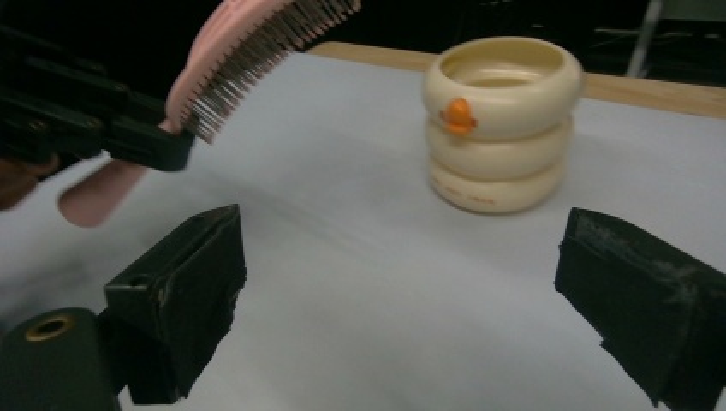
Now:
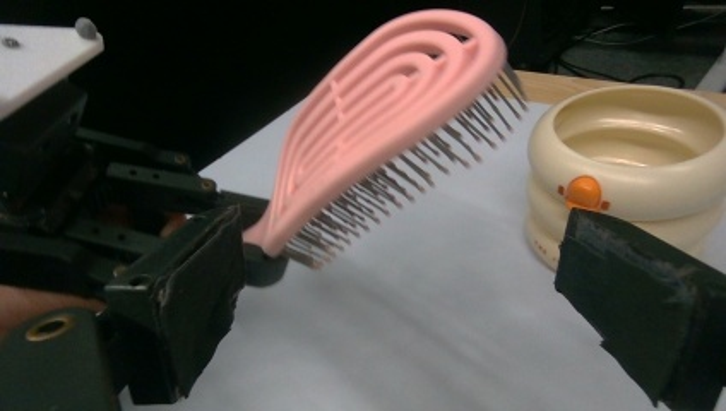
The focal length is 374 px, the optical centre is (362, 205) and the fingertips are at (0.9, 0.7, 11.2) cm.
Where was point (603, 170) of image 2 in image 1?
[474, 93]
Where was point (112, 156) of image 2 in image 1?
[31, 51]
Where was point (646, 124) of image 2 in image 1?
[514, 72]
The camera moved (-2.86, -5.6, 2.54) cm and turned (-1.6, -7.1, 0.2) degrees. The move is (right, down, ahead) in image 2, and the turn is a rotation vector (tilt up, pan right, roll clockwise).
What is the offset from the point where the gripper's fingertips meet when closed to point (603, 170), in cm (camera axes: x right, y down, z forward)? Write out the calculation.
Same point in image 1: (474, 93)
Lens distortion: small
Corrected for the turn = (474, 93) rotated by (1.6, 7.1, -0.2) degrees = (528, 75)
Shift in y = 75 − 170 = -95 px
Pixels from centre = 75 − 205 = -130 px
Depth = (focal length × move down − pixels from centre × move ahead) / shift = (374 × (-5.6) − (-130) × 2.54) / (-95) = (-2094.4 − (-330.2)) / (-95) = -1764.2 / (-95) = 18.6 cm
Right of the camera ≈ 12.2 cm
Down from the camera ≈ -1.7 cm
Offset = (right, down, depth) − fingertips = (12.2, -1.7, 18.6) − (0.9, 0.7, 11.2) = (11.3, -2.4, 7.4) cm
Between the fingers? no
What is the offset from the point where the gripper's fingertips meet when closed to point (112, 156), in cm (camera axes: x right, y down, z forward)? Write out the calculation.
Same point in image 1: (31, 51)
Lens distortion: small
Corrected for the turn = (31, 51) rotated by (1.6, 7.1, -0.2) degrees = (102, 55)
Shift in y = 55 − 156 = -101 px
Pixels from centre = 55 − 205 = -150 px
Depth = (focal length × move down − pixels from centre × move ahead) / shift = (374 × (-5.6) − (-150) × 2.54) / (-101) = (-2094.4 − (-381)) / (-101) = -1713.4 / (-101) = 17.0 cm
Right of the camera = (x − centre x) × depth / focal length = (112 − 362) × 17.0 / 374 = -11.4 cm
Down from the camera = (y − centre y) × depth / focal length = (156 − 205) × 17.0 / 374 = -2.2 cm
Offset = (right, down, depth) − fingertips = (-11.4, -2.2, 17.0) − (0.9, 0.7, 11.2) = (-12.3, -2.9, 5.8) cm
Between the fingers? no
